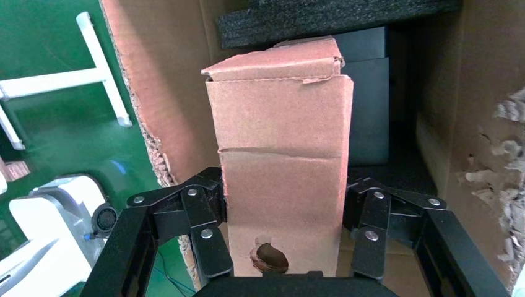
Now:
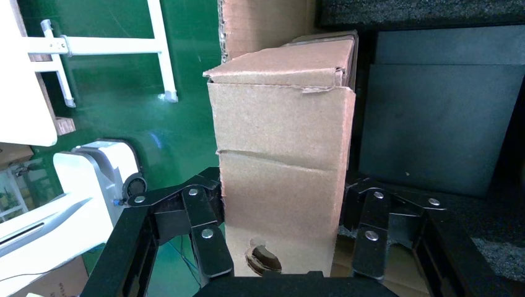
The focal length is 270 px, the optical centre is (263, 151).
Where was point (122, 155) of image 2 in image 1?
[85, 188]
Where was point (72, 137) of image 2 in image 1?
[27, 180]
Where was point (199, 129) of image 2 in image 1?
hidden
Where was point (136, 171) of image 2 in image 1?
[103, 201]
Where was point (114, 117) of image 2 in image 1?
[69, 151]
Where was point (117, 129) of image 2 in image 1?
[75, 163]
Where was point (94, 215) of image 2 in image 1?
[64, 255]
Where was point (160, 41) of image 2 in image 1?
[102, 69]
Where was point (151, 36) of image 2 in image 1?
[93, 65]
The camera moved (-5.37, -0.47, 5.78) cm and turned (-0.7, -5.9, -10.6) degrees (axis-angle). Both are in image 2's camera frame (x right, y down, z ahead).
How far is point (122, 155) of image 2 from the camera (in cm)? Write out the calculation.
Same point in image 1: (85, 188)
Lens distortion: small
Corrected for the turn = (85, 188) rotated by (0.7, 5.9, 10.6) degrees = (119, 154)
Disparity in x = 119 - 122 = -3 px, too small to triangulate
Depth ≈ 169.9 cm
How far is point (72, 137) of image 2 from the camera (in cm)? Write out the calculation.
Same point in image 1: (27, 180)
Lens distortion: small
Corrected for the turn = (27, 180) rotated by (0.7, 5.9, 10.6) degrees = (71, 137)
Disparity in x = 71 - 72 = -1 px, too small to triangulate
Depth ≈ 203.5 cm
